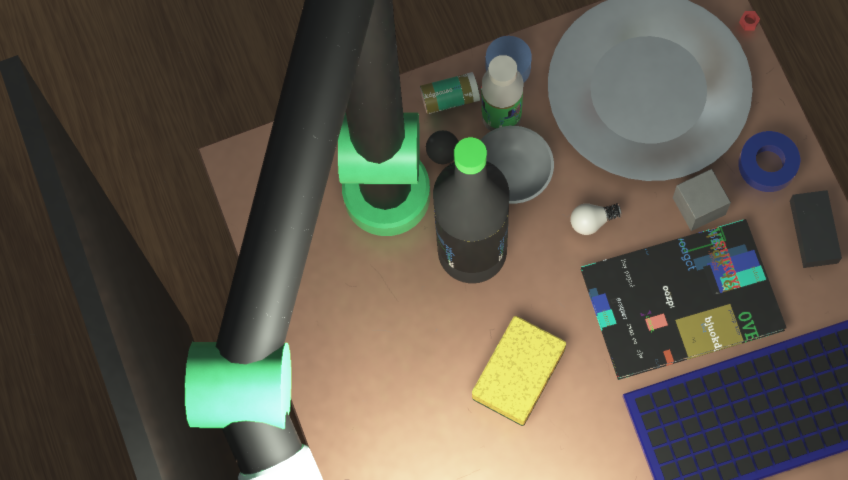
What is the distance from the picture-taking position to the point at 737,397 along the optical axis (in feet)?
5.90

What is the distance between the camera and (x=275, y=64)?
2.65 metres

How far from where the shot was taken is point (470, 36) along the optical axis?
8.700ft

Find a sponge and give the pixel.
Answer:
(518,370)

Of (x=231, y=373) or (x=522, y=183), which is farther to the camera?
(x=522, y=183)

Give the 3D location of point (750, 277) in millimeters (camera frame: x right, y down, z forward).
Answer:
(351, 40, 1842)

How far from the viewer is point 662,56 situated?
1933 mm

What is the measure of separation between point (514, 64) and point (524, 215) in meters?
0.18

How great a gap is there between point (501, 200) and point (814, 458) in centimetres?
43.4

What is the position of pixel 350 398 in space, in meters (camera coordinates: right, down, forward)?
(-0.078, 0.169, 1.828)

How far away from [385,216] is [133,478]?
801 mm

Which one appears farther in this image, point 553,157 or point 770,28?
point 770,28

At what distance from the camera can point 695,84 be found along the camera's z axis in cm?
192.1

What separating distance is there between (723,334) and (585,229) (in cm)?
18.5

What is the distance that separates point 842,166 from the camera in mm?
2566

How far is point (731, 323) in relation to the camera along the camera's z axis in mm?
1827

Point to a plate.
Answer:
[650, 87]

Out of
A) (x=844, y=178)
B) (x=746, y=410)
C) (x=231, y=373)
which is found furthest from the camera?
(x=844, y=178)

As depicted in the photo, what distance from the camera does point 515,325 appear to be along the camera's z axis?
5.952ft
